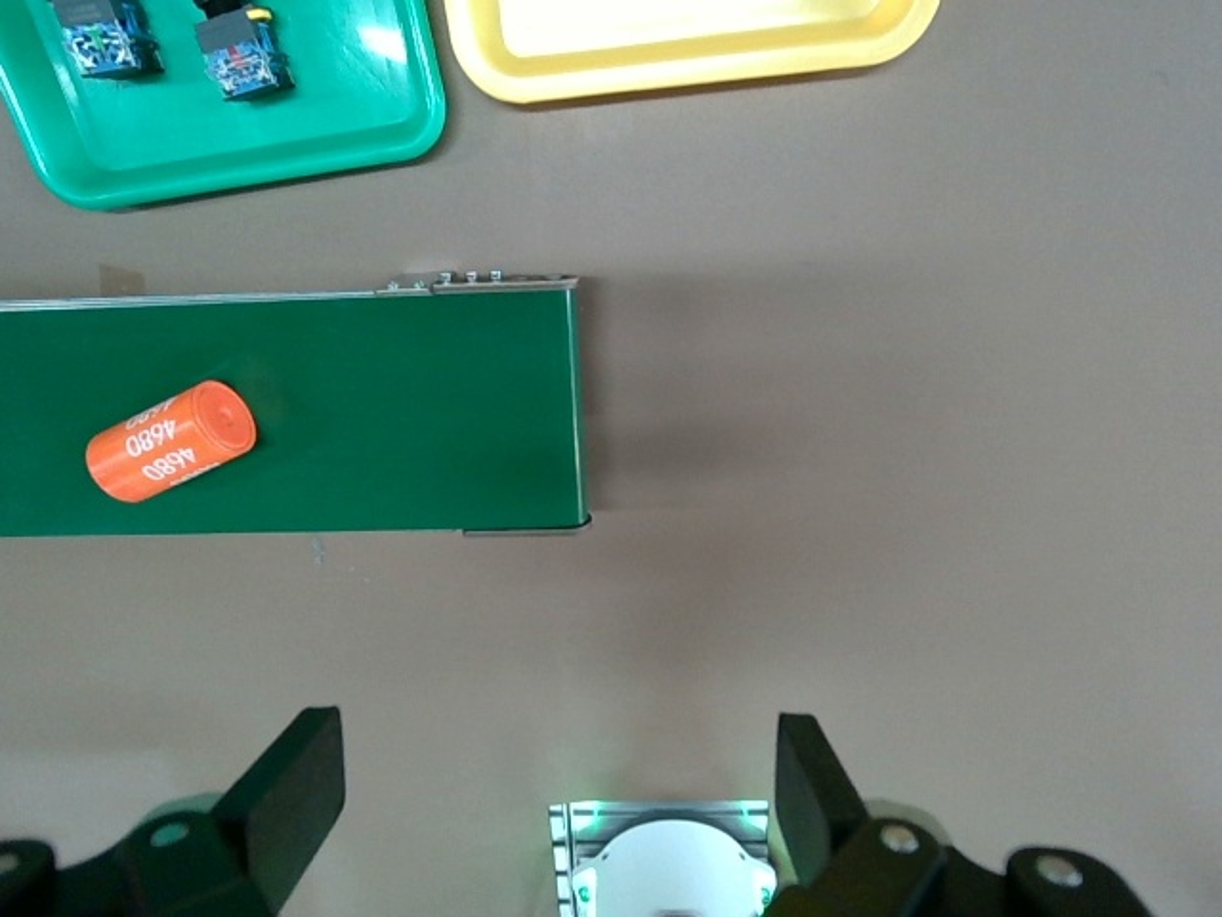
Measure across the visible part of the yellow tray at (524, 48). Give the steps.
True size ≈ 24.5 cm
Edges: (457, 51), (904, 51)
Apparent size = 904 - 457 = 447 px
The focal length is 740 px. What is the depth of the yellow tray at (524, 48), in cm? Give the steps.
Distance = focal length × true size / apparent size = 740 × 24.5 / 447 = 40.6 cm
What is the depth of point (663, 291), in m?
0.48
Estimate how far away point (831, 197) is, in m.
0.46
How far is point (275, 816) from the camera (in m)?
0.12
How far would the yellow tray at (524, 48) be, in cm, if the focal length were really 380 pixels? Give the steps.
Distance = focal length × true size / apparent size = 380 × 24.5 / 447 = 20.8 cm
